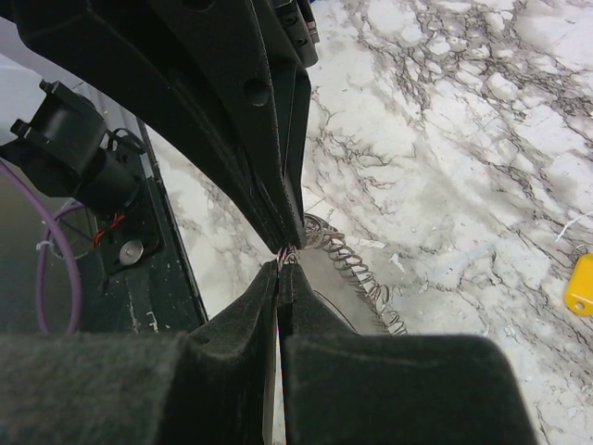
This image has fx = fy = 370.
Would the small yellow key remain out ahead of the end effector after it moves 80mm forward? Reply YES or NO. NO.
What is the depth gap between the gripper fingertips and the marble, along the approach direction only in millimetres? 186mm.
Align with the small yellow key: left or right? Right.
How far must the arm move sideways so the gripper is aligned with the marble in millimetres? 154mm right.
